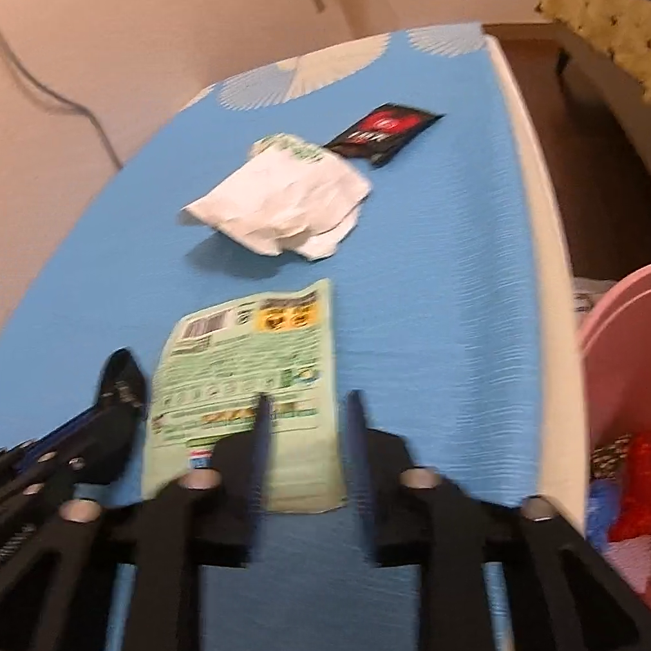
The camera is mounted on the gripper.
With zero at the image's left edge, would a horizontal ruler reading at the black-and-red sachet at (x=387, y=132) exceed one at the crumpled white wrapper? yes
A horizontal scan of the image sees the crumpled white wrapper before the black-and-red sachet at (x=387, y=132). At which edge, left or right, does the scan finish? right
